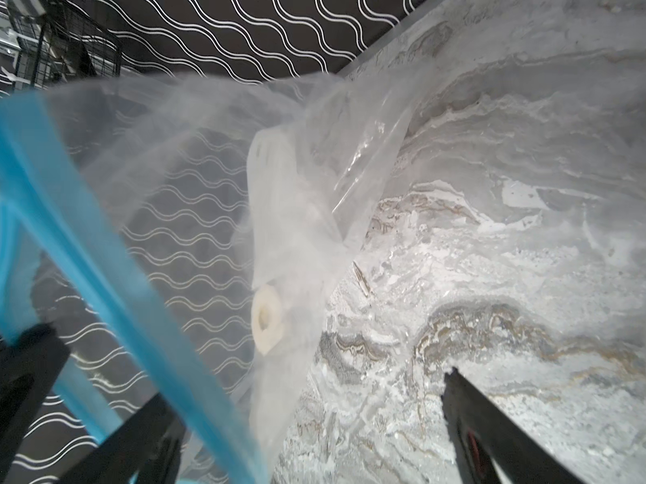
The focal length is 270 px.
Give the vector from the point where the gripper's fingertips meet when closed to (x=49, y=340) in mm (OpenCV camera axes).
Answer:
(-121, -6, 26)

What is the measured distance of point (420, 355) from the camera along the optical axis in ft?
0.917

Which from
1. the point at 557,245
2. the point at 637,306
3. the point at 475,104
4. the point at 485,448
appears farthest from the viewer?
the point at 475,104

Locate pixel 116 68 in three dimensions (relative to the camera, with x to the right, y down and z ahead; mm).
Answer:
(-335, -264, 425)

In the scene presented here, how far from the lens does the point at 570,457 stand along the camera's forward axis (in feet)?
0.627

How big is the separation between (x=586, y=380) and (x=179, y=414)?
9.73 inches

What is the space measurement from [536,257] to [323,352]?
0.282 meters

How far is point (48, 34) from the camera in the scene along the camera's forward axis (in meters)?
0.323

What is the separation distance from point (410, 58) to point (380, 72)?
4.6cm

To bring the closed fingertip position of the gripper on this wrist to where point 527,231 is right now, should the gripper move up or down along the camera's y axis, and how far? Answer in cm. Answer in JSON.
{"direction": "up", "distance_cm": 5.6}

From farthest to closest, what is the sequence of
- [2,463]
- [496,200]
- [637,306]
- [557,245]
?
1. [496,200]
2. [557,245]
3. [637,306]
4. [2,463]

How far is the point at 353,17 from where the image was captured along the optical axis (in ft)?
1.226

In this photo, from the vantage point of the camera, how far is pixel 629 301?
0.176 metres

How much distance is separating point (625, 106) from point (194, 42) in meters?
0.527

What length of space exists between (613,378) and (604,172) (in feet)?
0.416

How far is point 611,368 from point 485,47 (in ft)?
0.865

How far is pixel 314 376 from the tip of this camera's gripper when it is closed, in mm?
337

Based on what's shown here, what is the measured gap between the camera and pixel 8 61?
0.393 meters

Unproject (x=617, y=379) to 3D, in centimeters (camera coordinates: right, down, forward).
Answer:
(18.6, 8.1, 17.8)

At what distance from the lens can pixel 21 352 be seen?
11.2 cm

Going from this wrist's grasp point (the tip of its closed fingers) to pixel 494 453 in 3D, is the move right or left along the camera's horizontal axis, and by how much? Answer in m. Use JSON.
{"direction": "right", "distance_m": 0.048}

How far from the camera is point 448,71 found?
28.5cm

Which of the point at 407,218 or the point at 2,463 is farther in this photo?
the point at 407,218

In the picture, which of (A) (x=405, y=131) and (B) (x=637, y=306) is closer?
(B) (x=637, y=306)

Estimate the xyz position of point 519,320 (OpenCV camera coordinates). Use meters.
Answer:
(0.155, 0.058, 0.219)

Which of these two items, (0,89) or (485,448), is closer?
(485,448)

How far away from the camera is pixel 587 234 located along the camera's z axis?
193mm
